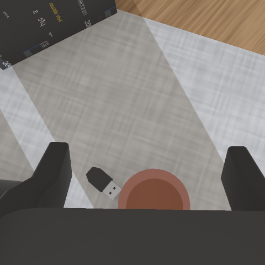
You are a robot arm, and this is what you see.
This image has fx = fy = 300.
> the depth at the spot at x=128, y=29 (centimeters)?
29.4 cm
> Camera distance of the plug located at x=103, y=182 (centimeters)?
25.7 cm
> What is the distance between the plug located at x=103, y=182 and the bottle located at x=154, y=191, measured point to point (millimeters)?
104 mm
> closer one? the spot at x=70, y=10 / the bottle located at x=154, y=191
The bottle located at x=154, y=191
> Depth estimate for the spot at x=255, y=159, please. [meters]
0.262 m
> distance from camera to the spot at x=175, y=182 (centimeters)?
18.4 cm
